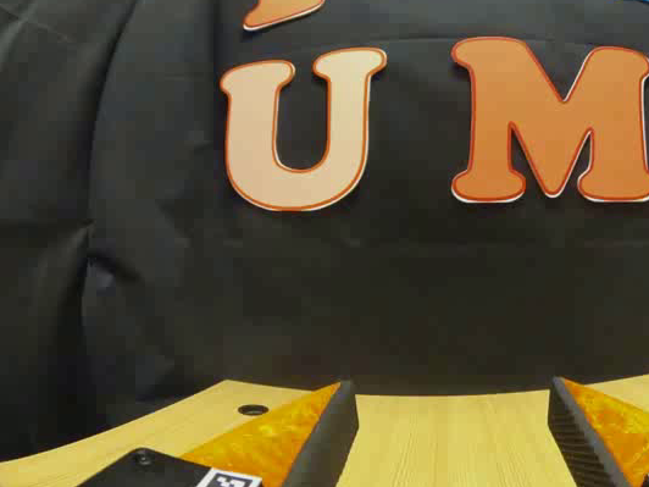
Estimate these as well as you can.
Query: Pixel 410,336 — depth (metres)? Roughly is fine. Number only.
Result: 0.58
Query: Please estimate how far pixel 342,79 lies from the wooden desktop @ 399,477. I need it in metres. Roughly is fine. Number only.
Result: 0.62
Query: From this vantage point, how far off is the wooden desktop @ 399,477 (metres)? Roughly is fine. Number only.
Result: 0.36
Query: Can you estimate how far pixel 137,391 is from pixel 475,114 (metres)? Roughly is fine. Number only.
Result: 0.84
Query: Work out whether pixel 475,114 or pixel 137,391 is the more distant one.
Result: pixel 137,391
